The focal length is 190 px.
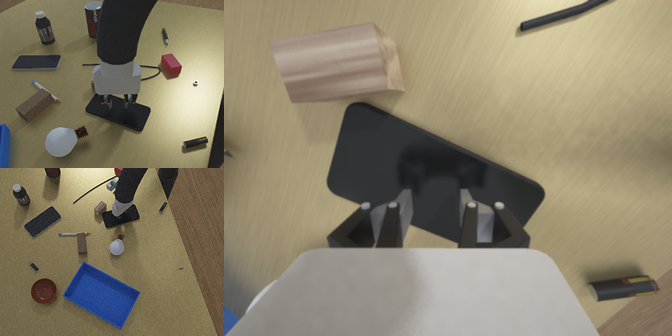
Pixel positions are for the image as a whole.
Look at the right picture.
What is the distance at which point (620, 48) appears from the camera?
0.12 m

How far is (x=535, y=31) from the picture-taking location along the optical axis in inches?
4.60

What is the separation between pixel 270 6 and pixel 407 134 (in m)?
0.11

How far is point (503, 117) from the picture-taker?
134mm

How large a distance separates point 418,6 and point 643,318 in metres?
1.81

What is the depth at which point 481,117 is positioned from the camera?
0.14 metres

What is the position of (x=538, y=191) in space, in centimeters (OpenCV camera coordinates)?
(6.7, 1.7, 14.3)

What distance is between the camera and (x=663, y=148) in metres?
0.14

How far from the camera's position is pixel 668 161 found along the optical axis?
142mm

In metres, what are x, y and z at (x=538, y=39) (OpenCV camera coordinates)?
(0.055, -0.078, 0.118)

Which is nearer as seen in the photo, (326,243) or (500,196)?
(500,196)

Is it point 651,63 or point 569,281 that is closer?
point 651,63

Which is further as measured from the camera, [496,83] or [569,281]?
[569,281]

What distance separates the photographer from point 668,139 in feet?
0.45

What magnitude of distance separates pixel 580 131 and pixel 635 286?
150 mm

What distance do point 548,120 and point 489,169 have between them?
0.173 feet

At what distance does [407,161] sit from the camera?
138 mm

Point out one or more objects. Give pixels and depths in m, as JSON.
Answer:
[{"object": "phone", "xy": [423, 167], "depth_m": 0.139}, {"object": "block", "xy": [338, 63], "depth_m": 0.093}, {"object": "battery", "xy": [623, 287], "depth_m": 0.169}]
